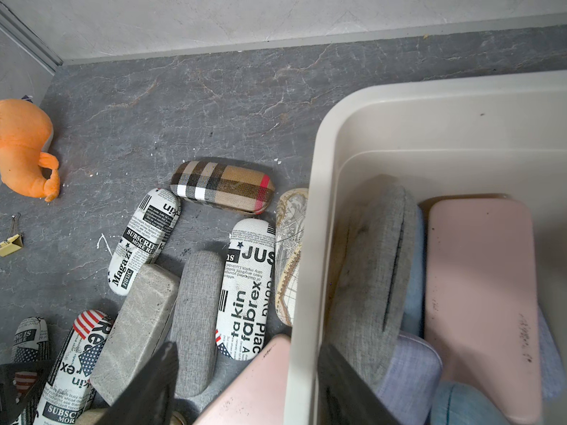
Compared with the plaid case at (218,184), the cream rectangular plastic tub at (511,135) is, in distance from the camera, closer.
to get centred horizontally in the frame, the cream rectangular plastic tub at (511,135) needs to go left.
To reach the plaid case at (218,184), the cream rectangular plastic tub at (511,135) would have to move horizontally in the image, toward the left.
